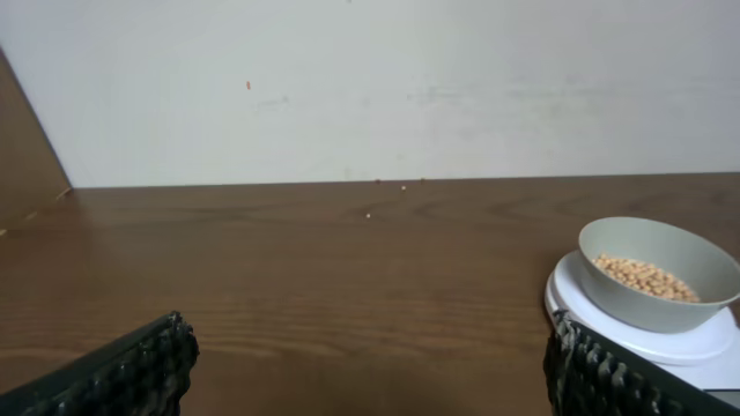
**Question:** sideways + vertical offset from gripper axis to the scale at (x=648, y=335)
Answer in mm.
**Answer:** You'd move 225 millimetres right and 154 millimetres down.

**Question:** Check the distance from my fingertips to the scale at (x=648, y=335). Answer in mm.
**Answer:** Distance is 314 millimetres.

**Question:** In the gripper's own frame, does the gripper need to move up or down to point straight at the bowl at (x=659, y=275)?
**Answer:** Shift down.

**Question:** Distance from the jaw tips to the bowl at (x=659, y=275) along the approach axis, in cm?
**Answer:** About 21.9 centimetres.

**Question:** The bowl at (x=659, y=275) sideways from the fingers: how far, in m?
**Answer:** My estimate is 0.272 metres right.

